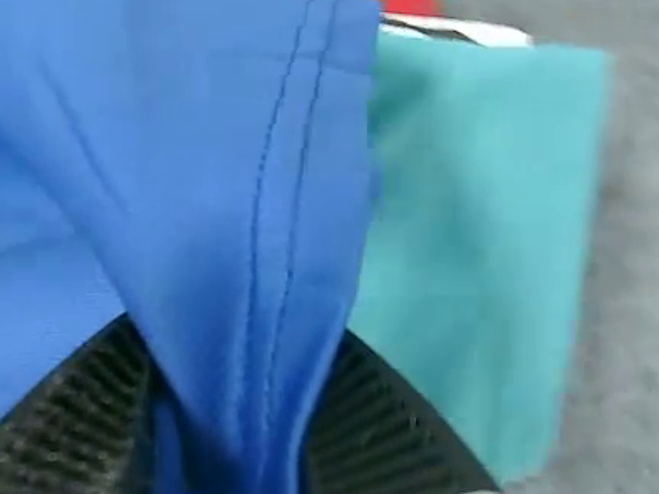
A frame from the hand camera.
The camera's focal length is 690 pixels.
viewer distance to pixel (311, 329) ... 0.107 meters
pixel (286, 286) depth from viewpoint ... 0.107 meters
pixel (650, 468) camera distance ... 0.309 meters
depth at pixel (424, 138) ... 0.206 meters
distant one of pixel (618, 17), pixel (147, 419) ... pixel (618, 17)
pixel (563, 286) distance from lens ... 0.217 meters
